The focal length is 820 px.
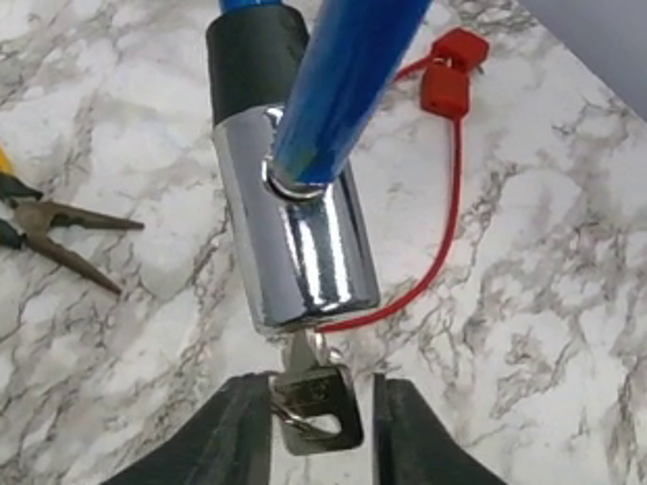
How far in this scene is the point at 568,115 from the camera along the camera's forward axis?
658mm

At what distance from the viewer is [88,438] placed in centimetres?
40.6

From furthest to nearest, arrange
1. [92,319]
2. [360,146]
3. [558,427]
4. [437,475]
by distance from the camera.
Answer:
[360,146]
[558,427]
[92,319]
[437,475]

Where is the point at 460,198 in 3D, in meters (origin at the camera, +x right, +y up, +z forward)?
(0.096, 0.030, 0.571)

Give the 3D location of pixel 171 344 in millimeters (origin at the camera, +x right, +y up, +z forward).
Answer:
(-82, -56, 445)

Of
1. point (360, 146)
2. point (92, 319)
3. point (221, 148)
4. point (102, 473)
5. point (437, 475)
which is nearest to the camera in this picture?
point (437, 475)

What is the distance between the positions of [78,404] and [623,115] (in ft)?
1.650

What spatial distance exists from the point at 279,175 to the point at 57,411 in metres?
0.313

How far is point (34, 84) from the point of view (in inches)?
19.27

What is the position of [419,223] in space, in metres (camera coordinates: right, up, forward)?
(0.064, 0.012, 0.547)

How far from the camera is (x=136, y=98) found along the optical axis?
51.2 centimetres

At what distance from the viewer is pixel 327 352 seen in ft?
0.487

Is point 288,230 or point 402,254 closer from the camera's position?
point 288,230

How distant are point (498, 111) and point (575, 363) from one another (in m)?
0.204

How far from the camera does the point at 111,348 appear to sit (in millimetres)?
432

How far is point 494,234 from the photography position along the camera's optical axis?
0.569m

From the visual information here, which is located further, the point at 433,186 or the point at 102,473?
the point at 433,186

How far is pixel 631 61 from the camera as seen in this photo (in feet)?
2.295

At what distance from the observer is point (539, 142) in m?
0.629

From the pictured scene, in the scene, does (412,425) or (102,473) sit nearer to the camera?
(412,425)

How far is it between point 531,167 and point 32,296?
0.369 metres

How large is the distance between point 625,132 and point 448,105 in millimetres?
182

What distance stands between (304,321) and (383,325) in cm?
36.3
